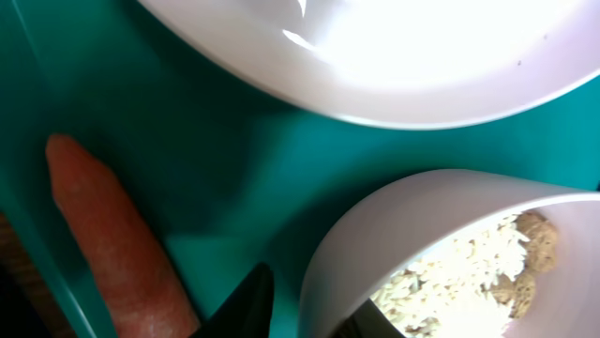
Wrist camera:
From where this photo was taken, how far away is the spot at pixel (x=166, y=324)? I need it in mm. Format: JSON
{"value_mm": 94}
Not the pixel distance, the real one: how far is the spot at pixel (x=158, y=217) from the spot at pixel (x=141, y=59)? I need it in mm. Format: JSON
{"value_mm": 49}
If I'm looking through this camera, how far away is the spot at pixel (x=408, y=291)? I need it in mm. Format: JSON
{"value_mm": 109}
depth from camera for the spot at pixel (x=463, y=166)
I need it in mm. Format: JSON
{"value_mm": 114}
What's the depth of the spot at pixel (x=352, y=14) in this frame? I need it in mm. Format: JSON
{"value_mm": 85}
